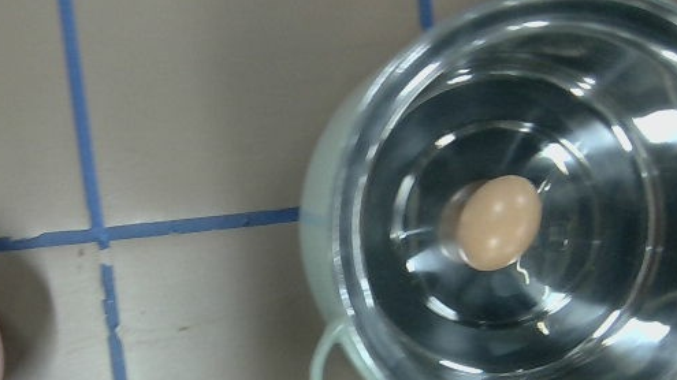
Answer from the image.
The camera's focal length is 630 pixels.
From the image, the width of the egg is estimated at 0.06 meters.
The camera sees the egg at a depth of 0.38 meters.
